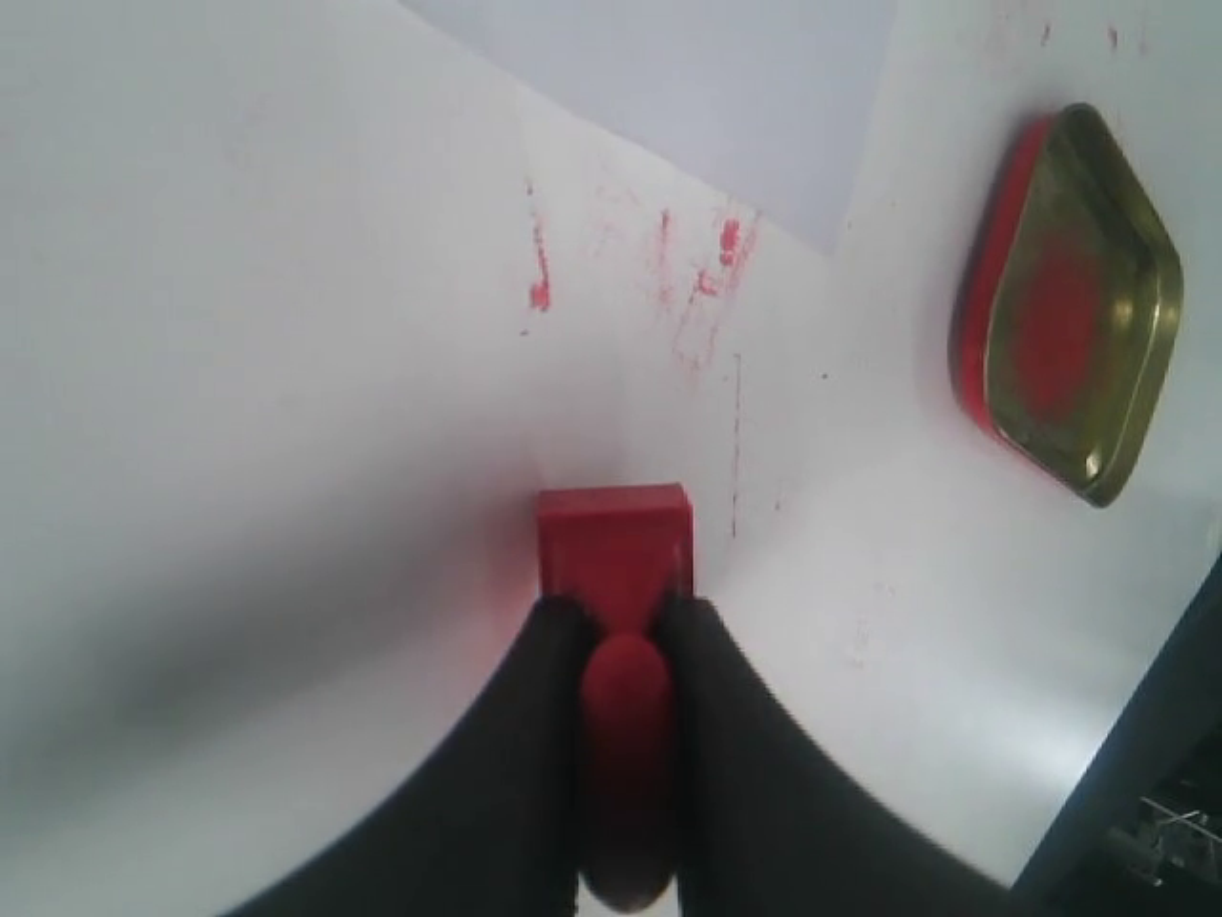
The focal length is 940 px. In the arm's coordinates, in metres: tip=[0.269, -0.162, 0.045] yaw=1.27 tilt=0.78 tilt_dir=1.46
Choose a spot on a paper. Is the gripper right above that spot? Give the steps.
Paper: pixel (753, 94)
Where the gripper would land: (496, 606)
Error right in the picture ≈ 0.055 m
Error up in the picture ≈ 0.075 m
Picture right, in the arm's axes = (cos(yaw), sin(yaw)) = (cos(1.27), sin(1.27)) = (0.296, 0.955)
Picture up, in the arm's axes = (-sin(yaw), cos(yaw)) = (-0.955, 0.296)
Move = error right × picture right + error up × picture up = 0.055 × (0.296, 0.955) + 0.075 × (-0.955, 0.296) = (-0.055, 0.075) m
Goal = tip + move = (0.269, -0.162) + (-0.055, 0.075) = (0.214, -0.087) m
Distance to move = √((-0.055)² + 0.075²) = 0.093 m
Lined up (within 0.02 m)? 0.093 ≥ 0.02, so no
